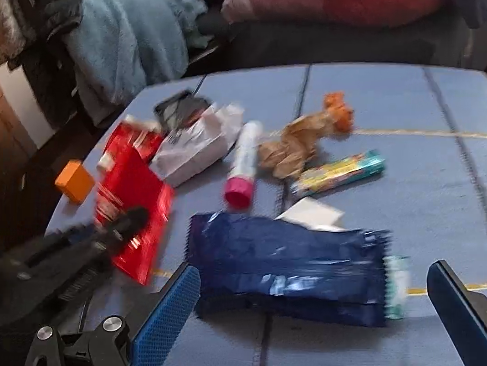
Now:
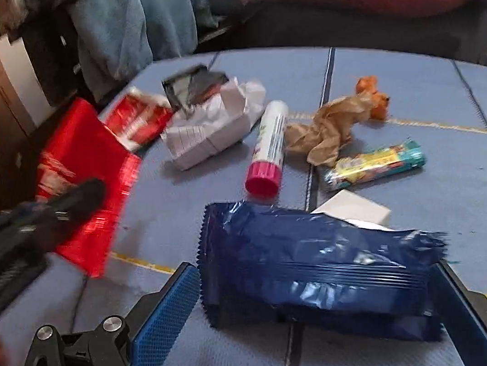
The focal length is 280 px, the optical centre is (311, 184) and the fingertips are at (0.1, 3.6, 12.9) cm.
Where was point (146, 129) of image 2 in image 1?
[141, 153]
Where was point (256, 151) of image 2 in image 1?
[232, 168]
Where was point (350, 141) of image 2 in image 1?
[316, 154]
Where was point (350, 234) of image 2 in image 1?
[304, 235]
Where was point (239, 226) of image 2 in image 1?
[215, 232]
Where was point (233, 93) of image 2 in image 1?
[211, 118]
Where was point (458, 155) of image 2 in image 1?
[420, 159]
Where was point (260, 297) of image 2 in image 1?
[233, 291]
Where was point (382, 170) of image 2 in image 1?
[342, 179]
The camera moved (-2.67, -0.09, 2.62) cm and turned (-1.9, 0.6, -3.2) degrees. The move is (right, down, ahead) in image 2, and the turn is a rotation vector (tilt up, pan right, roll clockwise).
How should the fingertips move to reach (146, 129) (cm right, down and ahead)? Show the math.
Same point in image 1: (141, 153)
Lens distortion: too large to triangulate
Depth by eye: about 22.6 cm
Right of the camera: about -15.5 cm
Down from the camera: about -5.1 cm
From the fingertips = (right, down, depth) - fingertips = (-15.5, -5.1, 22.6) - (0.1, 3.6, 12.9) = (-15.6, -8.7, 9.7) cm
Between the fingers? no
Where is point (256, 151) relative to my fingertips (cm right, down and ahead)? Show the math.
Same point in image 1: (232, 168)
Lens distortion: too large to triangulate
Depth by eye: about 19.1 cm
Right of the camera: about -3.9 cm
Down from the camera: about -2.3 cm
From the fingertips = (right, down, depth) - fingertips = (-3.9, -2.3, 19.1) - (0.1, 3.6, 12.9) = (-4.0, -5.9, 6.2) cm
Between the fingers? no
